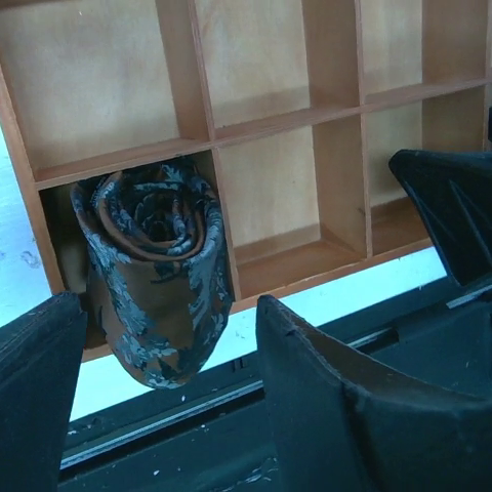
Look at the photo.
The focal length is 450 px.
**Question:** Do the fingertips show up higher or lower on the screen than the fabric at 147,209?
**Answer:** lower

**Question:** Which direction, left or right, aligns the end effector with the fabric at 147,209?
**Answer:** left

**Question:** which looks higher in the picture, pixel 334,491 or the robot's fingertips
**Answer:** the robot's fingertips

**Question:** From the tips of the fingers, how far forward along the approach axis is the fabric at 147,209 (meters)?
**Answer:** 0.053 meters

